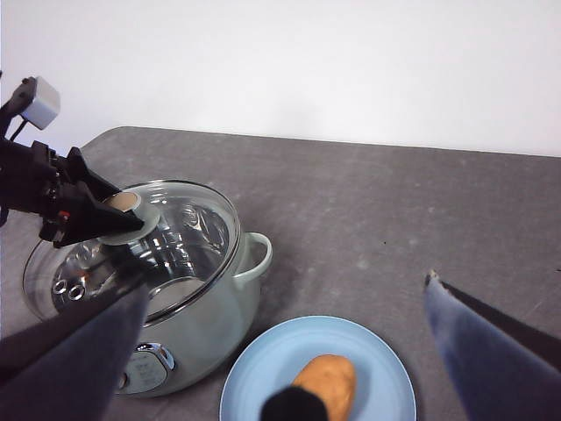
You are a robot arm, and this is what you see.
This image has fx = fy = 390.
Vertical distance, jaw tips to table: 0.33 m
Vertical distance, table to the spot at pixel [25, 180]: 0.26 m
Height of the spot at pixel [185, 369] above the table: 0.06 m
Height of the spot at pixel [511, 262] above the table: 0.00 m
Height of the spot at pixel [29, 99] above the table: 0.32 m
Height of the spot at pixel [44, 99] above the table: 0.31 m
